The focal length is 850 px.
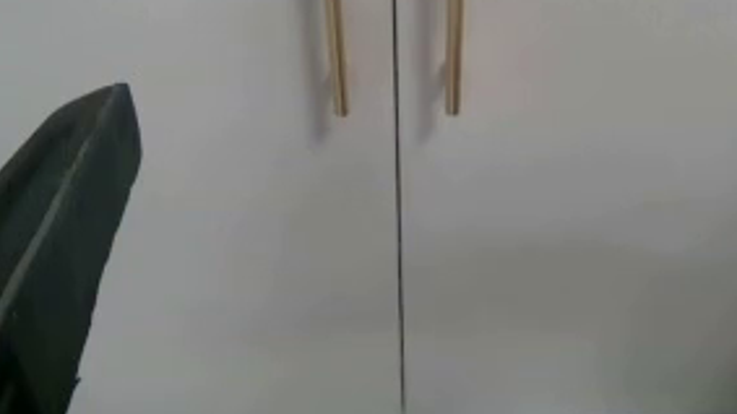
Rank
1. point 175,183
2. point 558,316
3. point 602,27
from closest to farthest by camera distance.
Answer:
point 602,27 → point 175,183 → point 558,316

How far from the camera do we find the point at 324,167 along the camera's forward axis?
0.692 m

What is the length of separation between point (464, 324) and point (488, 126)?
9.83 inches

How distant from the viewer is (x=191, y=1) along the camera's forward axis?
584mm

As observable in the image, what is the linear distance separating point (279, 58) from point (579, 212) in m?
0.292

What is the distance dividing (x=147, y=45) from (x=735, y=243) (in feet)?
1.736

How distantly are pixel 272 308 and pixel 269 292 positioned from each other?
0.073ft

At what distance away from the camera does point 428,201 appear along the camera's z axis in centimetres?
71.9

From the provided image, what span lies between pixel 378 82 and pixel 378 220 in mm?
146

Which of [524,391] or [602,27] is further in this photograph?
[524,391]

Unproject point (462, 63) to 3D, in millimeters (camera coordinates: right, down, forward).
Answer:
(65, -100, 589)

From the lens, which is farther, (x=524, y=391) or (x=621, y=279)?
(x=524, y=391)

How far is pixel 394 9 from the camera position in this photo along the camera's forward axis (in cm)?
58.9

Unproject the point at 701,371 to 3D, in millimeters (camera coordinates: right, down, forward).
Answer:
(349, 171, 894)

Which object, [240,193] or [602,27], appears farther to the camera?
[240,193]

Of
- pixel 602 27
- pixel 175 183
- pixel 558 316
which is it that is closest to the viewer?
pixel 602 27

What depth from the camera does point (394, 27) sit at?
600mm

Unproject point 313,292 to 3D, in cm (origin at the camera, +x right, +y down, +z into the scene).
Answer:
(-5.1, 7.9, 80.4)

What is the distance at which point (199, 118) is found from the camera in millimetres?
657

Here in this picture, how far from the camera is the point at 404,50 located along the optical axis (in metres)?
0.611

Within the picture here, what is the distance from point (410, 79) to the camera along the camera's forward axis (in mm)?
630

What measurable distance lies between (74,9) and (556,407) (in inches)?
25.46

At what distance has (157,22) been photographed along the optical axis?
1.956 feet
